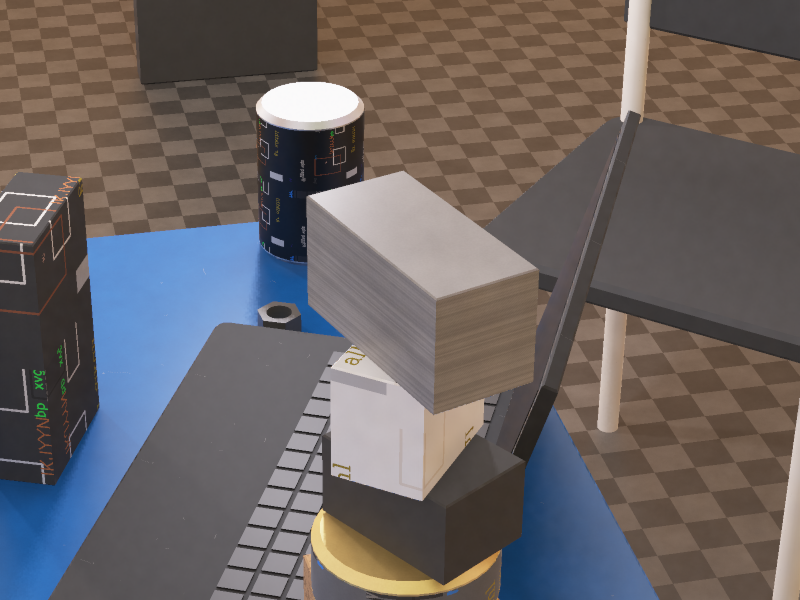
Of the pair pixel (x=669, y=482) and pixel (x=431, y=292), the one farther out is pixel (x=669, y=482).
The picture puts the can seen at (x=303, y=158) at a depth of 1.32 m.
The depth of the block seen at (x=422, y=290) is 0.75 m.
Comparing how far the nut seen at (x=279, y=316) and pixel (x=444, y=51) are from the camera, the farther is pixel (x=444, y=51).
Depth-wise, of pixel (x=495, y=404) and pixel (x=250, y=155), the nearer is pixel (x=495, y=404).
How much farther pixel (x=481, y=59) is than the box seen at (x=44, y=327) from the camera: 2.68 m.
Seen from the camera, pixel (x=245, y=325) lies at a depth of 1.27 m.
